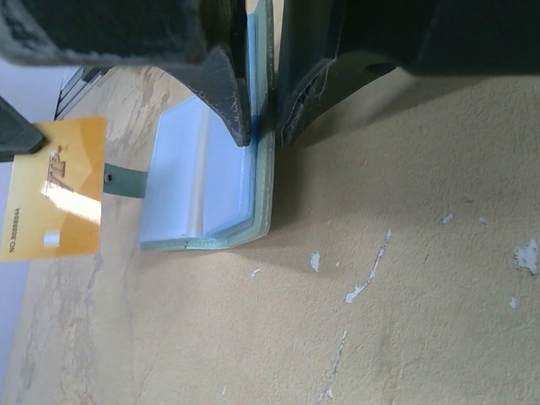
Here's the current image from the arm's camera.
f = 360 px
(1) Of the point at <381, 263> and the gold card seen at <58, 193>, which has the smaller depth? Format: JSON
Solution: {"answer": "point at <381, 263>"}
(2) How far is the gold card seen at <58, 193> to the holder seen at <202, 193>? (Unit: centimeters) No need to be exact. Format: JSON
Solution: {"answer_cm": 8}
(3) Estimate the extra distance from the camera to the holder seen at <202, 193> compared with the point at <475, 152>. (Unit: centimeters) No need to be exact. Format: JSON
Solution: {"answer_cm": 8}
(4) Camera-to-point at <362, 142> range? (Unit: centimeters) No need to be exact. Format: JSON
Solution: {"answer_cm": 14}
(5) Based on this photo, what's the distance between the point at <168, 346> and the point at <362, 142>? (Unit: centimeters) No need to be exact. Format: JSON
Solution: {"answer_cm": 17}
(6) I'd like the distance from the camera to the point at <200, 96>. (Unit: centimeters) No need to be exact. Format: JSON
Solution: {"answer_cm": 9}
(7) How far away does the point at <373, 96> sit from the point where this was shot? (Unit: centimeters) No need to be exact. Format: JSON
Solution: {"answer_cm": 15}
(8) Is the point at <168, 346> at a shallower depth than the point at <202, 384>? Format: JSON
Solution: {"answer": false}
